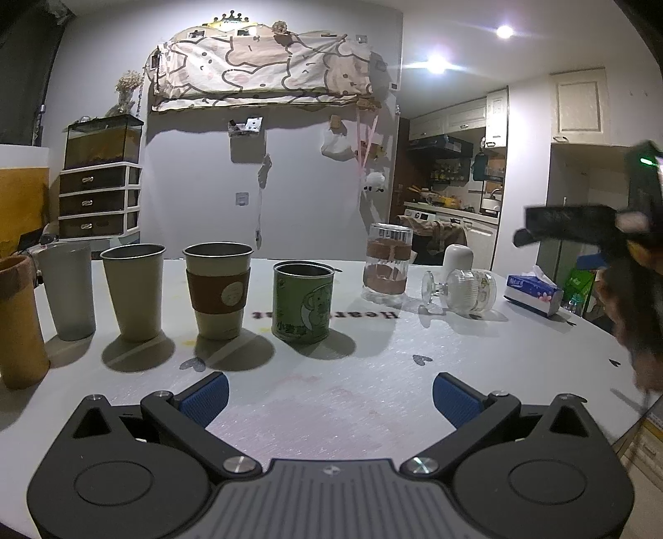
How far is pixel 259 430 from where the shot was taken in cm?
21.9

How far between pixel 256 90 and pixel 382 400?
1.26 metres

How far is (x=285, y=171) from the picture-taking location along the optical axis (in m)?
1.21

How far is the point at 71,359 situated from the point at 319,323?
11.77 inches

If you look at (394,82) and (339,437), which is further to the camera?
(394,82)

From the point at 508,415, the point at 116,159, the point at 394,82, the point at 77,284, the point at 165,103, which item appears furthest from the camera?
the point at 394,82

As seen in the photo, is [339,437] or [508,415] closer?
[508,415]

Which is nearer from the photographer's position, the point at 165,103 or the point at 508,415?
the point at 508,415

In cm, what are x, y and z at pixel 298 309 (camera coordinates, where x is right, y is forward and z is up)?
(-3.7, 34.6, -0.7)

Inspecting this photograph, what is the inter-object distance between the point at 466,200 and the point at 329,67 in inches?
90.33

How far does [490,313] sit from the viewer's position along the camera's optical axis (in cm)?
51.8

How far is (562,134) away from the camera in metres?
1.22

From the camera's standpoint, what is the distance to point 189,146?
3.525ft

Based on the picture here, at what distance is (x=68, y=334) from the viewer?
280mm

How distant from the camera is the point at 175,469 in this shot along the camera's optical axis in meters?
0.05

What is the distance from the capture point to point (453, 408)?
4.60 inches

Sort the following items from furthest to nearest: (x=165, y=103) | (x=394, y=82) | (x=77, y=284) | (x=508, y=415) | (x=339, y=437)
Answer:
(x=394, y=82), (x=165, y=103), (x=77, y=284), (x=339, y=437), (x=508, y=415)

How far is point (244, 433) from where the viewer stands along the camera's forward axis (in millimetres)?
214

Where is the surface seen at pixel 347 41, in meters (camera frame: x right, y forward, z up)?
(0.076, 1.017, 1.168)

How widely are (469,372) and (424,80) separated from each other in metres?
2.51

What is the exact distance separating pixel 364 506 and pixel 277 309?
319 millimetres

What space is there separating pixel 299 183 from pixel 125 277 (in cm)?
108.2

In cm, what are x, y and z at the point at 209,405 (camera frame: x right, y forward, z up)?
(-5.0, 11.5, -4.2)
